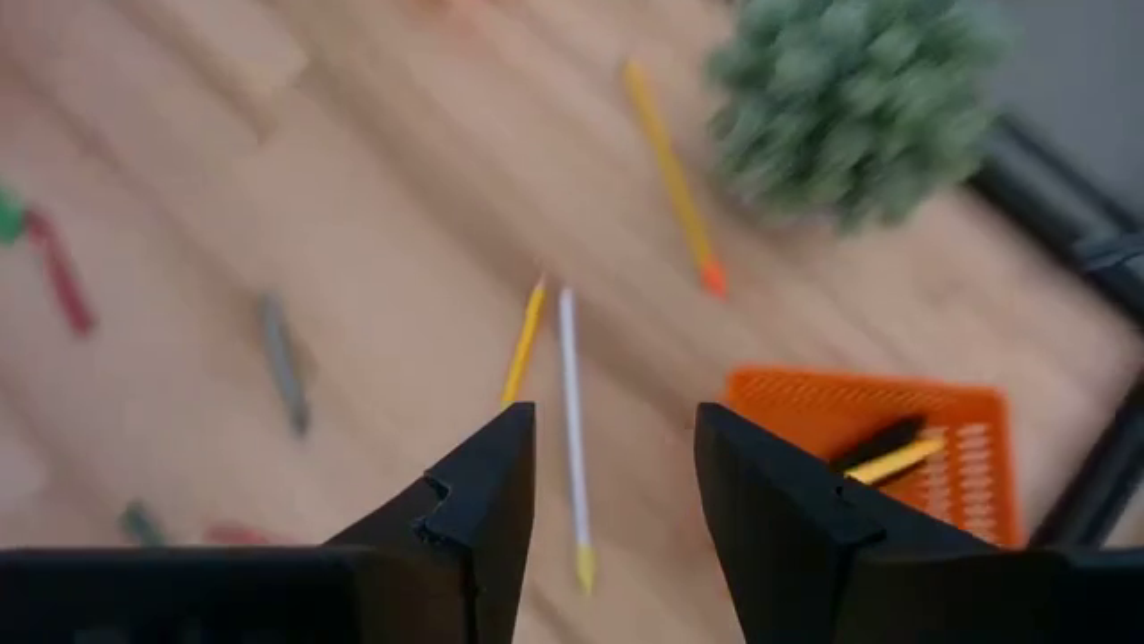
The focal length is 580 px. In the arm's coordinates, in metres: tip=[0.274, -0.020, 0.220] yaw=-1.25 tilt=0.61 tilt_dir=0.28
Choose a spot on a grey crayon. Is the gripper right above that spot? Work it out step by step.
Grey crayon: pixel (276, 330)
Where the gripper would land: (574, 458)
Offset right in the image ≈ -0.176 m
Offset up in the image ≈ 0.072 m
Image right, in the arm's axes = (cos(yaw), sin(yaw)) = (cos(-1.25), sin(-1.25)) = (0.315, -0.949)
Image up, in the arm's axes = (-sin(yaw), cos(yaw)) = (0.949, 0.315)
Move = offset right × image right + offset up × image up = -0.176 × (0.315, -0.949) + 0.072 × (0.949, 0.315) = (0.013, 0.190) m
Goal = tip + move = (0.274, -0.020) + (0.013, 0.190) = (0.287, 0.170) m
Length of the move = √(0.013² + 0.190²) = 0.190 m
Lined up (within 0.02 m)? 0.190 ≥ 0.02, so no
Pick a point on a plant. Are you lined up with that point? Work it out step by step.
Plant: pixel (851, 118)
Where the gripper would land: (574, 458)
Offset right in the image ≈ 0.124 m
Offset up in the image ≈ 0.151 m
Image right, in the arm's axes = (cos(yaw), sin(yaw)) = (cos(-1.25), sin(-1.25)) = (0.315, -0.949)
Image up, in the arm's axes = (-sin(yaw), cos(yaw)) = (0.949, 0.315)
Move = offset right × image right + offset up × image up = 0.124 × (0.315, -0.949) + 0.151 × (0.949, 0.315) = (0.182, -0.070) m
Goal = tip + move = (0.274, -0.020) + (0.182, -0.070) = (0.456, -0.090) m
Length of the move = √(0.182² + (-0.070)²) = 0.195 m
Lined up (within 0.02 m)? 0.195 ≥ 0.02, so no
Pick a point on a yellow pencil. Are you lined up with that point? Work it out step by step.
Yellow pencil: pixel (656, 135)
Where the gripper would land: (574, 458)
Offset right in the image ≈ 0.055 m
Offset up in the image ≈ 0.212 m
Image right, in the arm's axes = (cos(yaw), sin(yaw)) = (cos(-1.25), sin(-1.25)) = (0.315, -0.949)
Image up, in the arm's axes = (-sin(yaw), cos(yaw)) = (0.949, 0.315)
Move = offset right × image right + offset up × image up = 0.055 × (0.315, -0.949) + 0.212 × (0.949, 0.315) = (0.219, 0.015) m
Goal = tip + move = (0.274, -0.020) + (0.219, 0.015) = (0.493, -0.005) m
Length of the move = √(0.219² + 0.015²) = 0.220 m
Lined up (within 0.02 m)? 0.220 ≥ 0.02, so no
